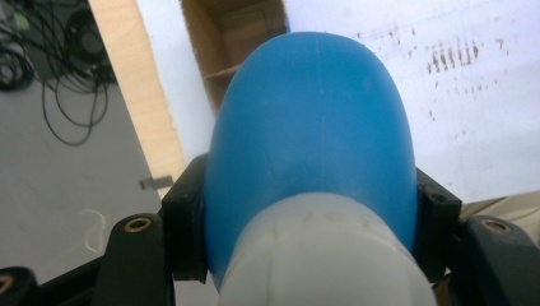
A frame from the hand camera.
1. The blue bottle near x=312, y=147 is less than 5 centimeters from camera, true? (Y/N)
N
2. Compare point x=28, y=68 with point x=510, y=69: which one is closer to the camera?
point x=510, y=69
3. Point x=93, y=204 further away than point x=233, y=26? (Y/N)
Y
